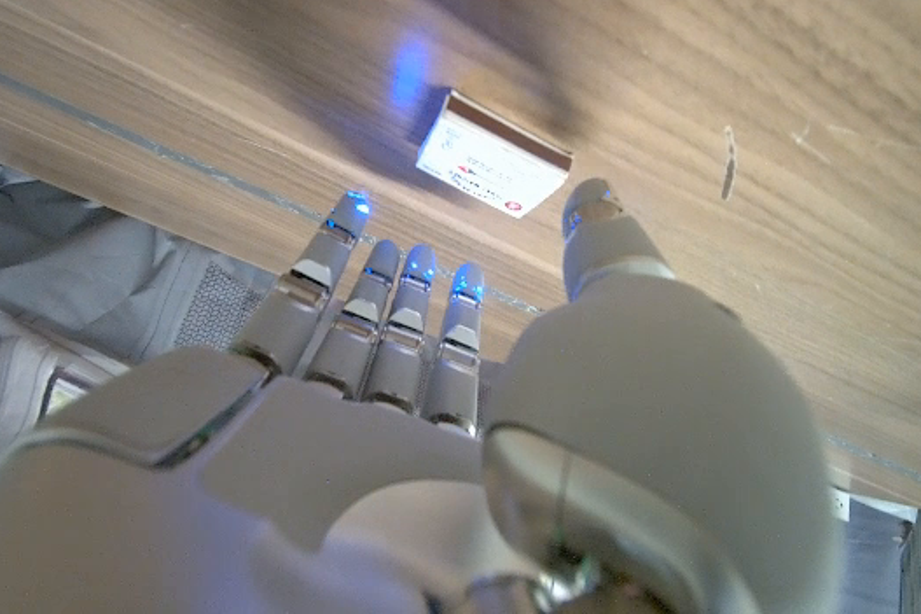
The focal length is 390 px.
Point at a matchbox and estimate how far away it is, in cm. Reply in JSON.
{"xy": [493, 154], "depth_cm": 14.9}
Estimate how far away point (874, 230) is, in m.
0.143
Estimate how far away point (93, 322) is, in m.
0.461
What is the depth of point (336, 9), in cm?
12.9
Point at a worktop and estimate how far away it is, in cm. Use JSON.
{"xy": [764, 247], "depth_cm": 17.1}
